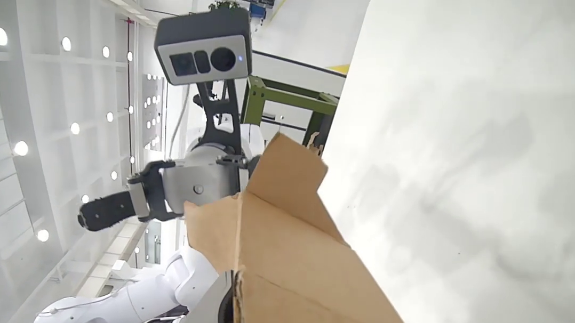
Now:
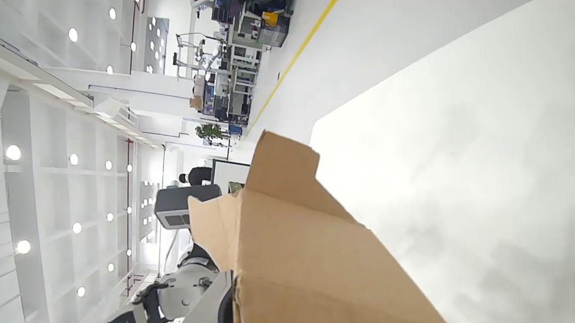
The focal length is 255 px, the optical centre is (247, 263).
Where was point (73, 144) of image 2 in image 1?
[65, 24]
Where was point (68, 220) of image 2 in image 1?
[65, 119]
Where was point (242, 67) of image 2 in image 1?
out of view
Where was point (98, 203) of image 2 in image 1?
[97, 100]
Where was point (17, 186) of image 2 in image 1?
[7, 77]
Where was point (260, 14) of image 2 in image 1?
out of view
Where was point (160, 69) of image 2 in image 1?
out of view
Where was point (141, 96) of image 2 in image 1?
out of view
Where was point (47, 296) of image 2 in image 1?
[52, 202]
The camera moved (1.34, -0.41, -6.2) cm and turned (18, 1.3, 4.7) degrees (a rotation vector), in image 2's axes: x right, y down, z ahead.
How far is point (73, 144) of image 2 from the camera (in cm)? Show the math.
Match in image 1: (65, 24)
Lens distortion: too large to triangulate
Depth by eye ≈ 506.6 cm
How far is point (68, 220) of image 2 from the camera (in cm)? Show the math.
Match in image 1: (65, 119)
Lens distortion: too large to triangulate
Depth by eye ≈ 518.1 cm
